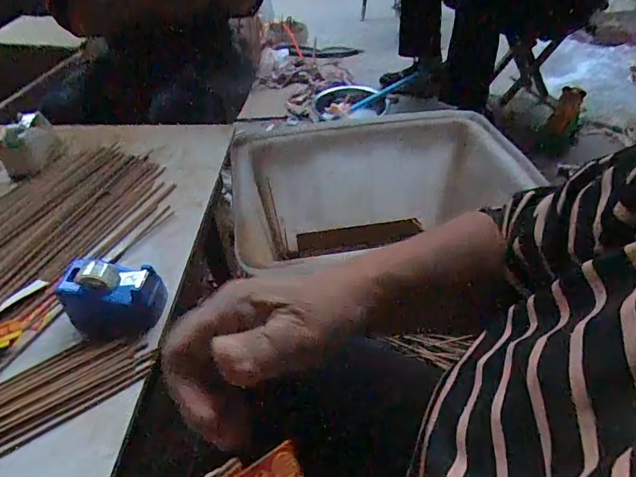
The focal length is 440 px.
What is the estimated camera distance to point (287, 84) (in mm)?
1789

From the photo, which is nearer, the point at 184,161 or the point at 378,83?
the point at 184,161

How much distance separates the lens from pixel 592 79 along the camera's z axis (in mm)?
1621

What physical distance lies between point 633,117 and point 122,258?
5.561 ft

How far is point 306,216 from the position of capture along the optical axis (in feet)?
3.456

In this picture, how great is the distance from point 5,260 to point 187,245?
0.219 metres

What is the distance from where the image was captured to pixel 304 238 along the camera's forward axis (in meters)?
1.077

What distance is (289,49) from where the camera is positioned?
1.960m

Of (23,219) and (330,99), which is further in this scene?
(330,99)

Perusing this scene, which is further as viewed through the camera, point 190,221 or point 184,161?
point 184,161

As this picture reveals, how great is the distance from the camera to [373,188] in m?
1.058

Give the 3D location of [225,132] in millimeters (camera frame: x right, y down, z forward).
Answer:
(-166, -190, 789)

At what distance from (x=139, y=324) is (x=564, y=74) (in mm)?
1780

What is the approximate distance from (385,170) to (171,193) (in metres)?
0.554

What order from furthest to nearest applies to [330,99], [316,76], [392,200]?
1. [316,76]
2. [330,99]
3. [392,200]

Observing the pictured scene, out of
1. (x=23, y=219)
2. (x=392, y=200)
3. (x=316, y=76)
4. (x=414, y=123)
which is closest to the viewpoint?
(x=23, y=219)

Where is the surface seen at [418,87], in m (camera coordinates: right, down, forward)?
(0.364, -0.553, 1.639)

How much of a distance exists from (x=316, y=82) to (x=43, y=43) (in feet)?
3.080

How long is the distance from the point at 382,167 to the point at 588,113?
88.1 centimetres

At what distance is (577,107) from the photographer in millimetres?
1394

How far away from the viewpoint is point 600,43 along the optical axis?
177.7 cm

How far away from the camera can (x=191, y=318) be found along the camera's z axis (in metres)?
0.214

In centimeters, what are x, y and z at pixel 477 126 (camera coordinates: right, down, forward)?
(37.1, -26.1, 104.7)
